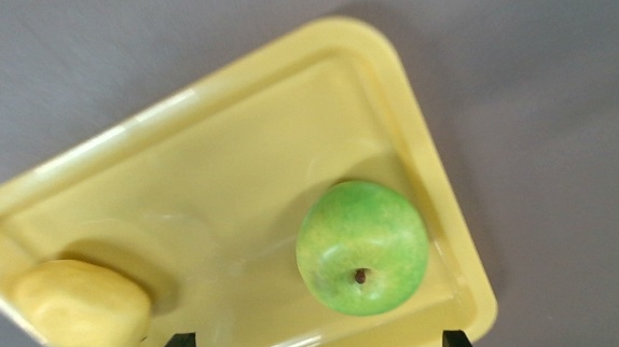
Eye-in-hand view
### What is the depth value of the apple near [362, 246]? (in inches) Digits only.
9.1

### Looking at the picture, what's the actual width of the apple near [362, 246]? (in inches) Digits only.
3.1

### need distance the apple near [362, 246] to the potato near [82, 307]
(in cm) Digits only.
20.7

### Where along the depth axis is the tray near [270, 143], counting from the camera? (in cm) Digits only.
27.1

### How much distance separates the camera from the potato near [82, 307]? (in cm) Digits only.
28.7

